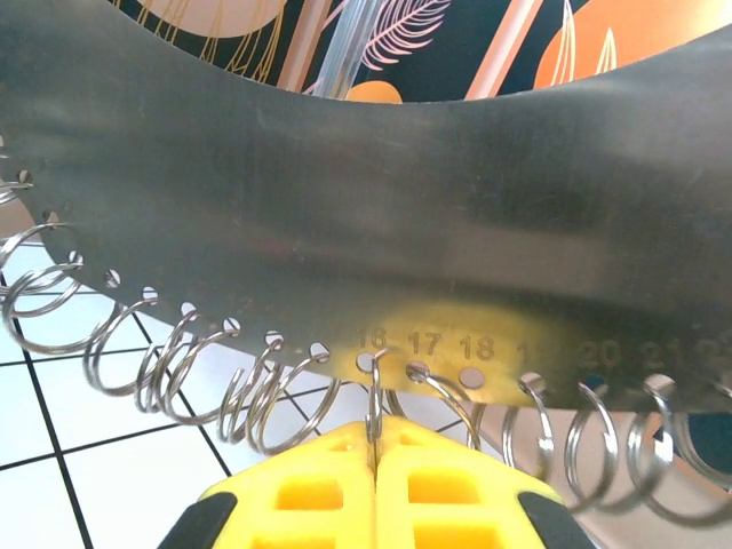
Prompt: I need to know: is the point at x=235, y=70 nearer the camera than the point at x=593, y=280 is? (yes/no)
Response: no

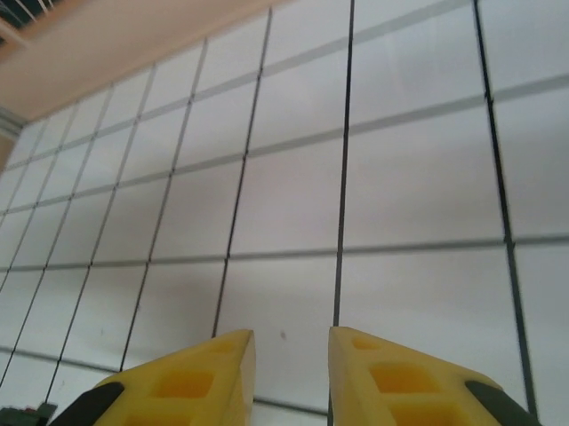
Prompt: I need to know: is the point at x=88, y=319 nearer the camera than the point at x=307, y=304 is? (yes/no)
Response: no

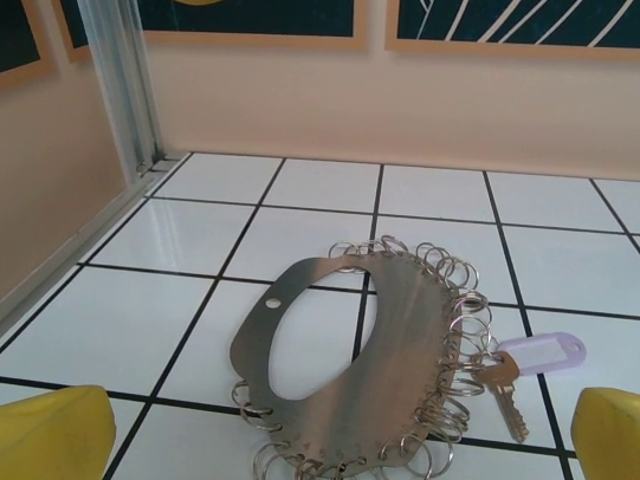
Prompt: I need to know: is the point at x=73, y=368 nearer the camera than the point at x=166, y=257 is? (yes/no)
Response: yes

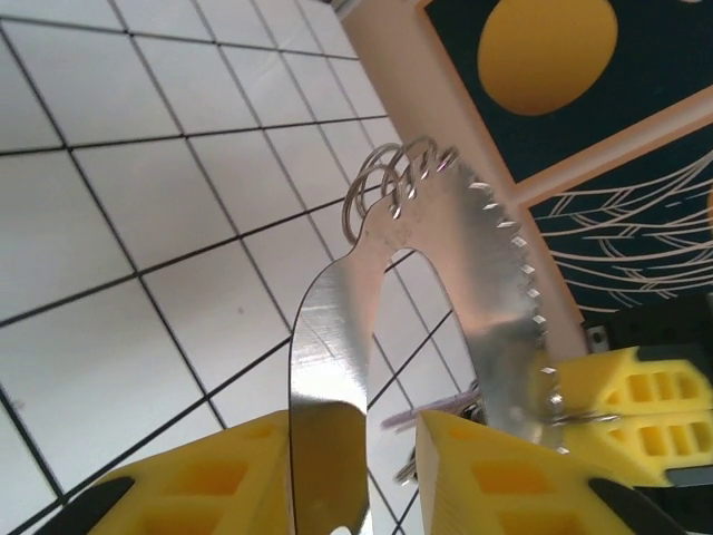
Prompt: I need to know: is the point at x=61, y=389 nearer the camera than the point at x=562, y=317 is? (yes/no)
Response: yes

